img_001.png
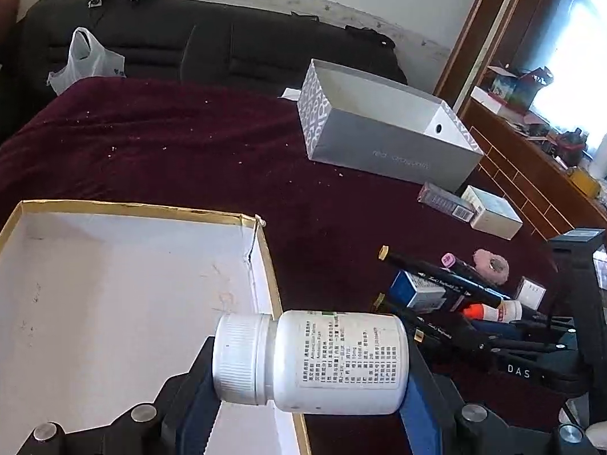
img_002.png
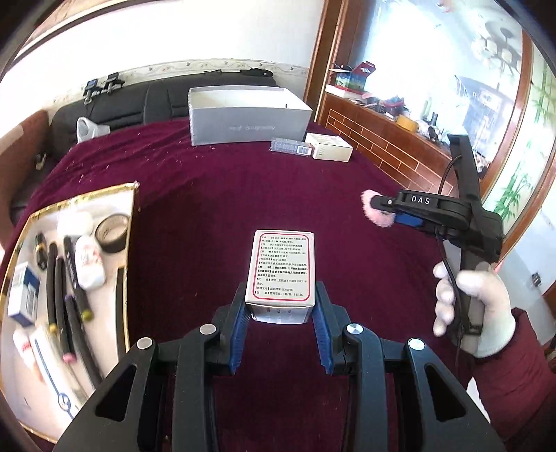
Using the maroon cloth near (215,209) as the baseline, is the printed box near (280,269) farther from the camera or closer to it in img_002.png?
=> closer
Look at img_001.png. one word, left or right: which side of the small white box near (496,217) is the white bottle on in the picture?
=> left
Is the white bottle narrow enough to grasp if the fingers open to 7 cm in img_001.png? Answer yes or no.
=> yes
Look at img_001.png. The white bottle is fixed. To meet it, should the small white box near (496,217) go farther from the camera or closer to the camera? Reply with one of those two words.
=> closer
